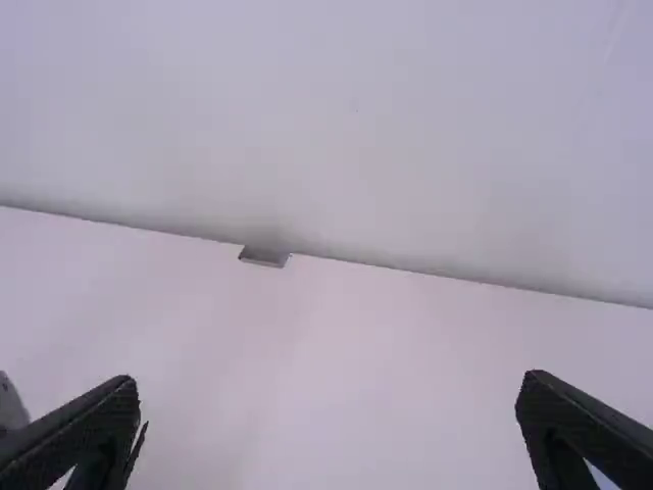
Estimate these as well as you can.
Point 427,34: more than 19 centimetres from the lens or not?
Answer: Yes.
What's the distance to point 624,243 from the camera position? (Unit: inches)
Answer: 17.2 inches.
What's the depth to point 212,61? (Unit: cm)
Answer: 41.6 centimetres.
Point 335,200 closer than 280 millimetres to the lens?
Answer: No.
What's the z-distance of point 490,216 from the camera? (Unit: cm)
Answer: 45.9 centimetres.
